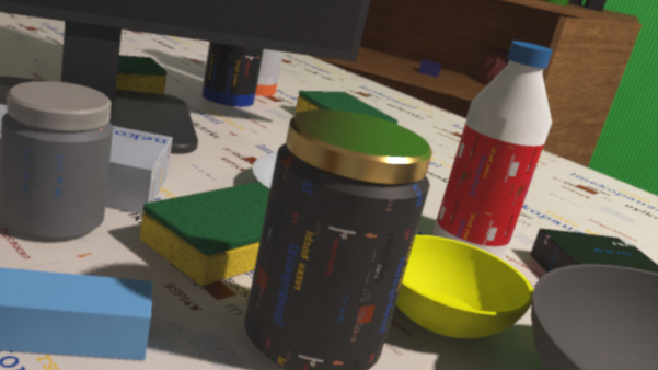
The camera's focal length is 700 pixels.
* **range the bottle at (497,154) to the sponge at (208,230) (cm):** 23
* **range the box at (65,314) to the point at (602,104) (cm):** 160
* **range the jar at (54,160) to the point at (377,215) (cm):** 22
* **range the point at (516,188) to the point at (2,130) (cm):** 38
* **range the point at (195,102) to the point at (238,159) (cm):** 18
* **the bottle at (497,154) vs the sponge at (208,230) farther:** bottle
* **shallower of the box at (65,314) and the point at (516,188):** box at (65,314)
